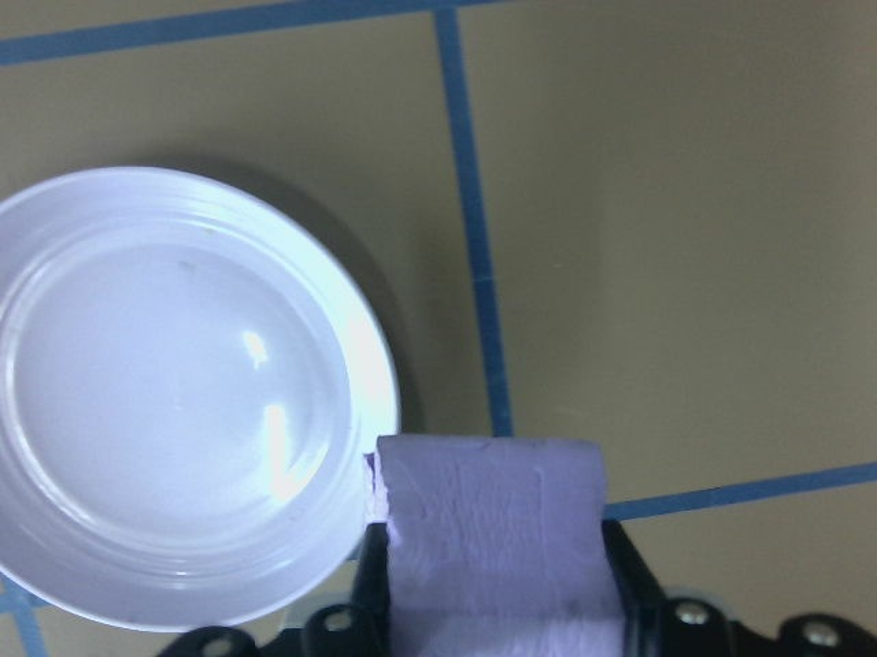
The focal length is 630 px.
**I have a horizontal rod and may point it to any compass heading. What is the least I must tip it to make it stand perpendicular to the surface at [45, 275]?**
74°

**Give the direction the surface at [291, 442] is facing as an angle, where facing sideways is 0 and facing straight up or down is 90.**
83°

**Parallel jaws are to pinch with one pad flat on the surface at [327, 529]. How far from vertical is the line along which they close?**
42°

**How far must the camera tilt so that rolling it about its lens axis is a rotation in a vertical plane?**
79°

